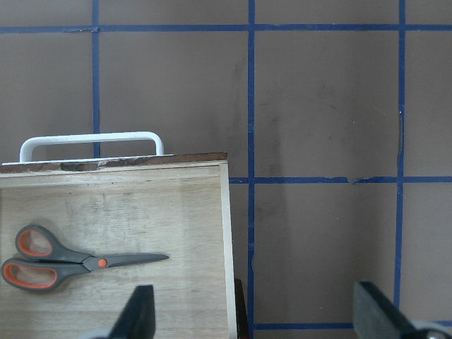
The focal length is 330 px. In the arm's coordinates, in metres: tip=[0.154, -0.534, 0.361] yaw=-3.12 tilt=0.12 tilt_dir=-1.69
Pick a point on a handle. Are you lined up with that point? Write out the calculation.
Handle: pixel (30, 275)
Where the gripper would land: (233, 209)
Error right in the image: about -0.253 m
Error up in the image: about -0.063 m
Image right, in the arm's axes = (cos(yaw), sin(yaw)) = (cos(-3.12), sin(-3.12)) = (-1.000, -0.022)
Image up, in the arm's axes = (-sin(yaw), cos(yaw)) = (0.022, -1.000)
Move = error right * image right + error up * image up = -0.253 * (-1.000, -0.022) + (-0.063) * (0.022, -1.000) = (0.252, 0.069) m
Goal = tip + move = (0.154, -0.534) + (0.252, 0.069) = (0.406, -0.465) m
Distance to move = sqrt(0.252^2 + 0.069^2) = 0.261 m
Lined up (within 0.02 m)? 0.261 >= 0.02, so no
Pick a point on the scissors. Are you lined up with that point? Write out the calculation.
Scissors: pixel (54, 263)
Where the gripper would land: (233, 209)
Error right in the image: about -0.223 m
Error up in the image: about -0.047 m
Image right, in the arm's axes = (cos(yaw), sin(yaw)) = (cos(-3.12), sin(-3.12)) = (-1.000, -0.022)
Image up, in the arm's axes = (-sin(yaw), cos(yaw)) = (0.022, -1.000)
Move = error right * image right + error up * image up = -0.223 * (-1.000, -0.022) + (-0.047) * (0.022, -1.000) = (0.222, 0.052) m
Goal = tip + move = (0.154, -0.534) + (0.222, 0.052) = (0.376, -0.482) m
Distance to move = sqrt(0.222^2 + 0.052^2) = 0.228 m
Lined up (within 0.02 m)? 0.228 >= 0.02, so no
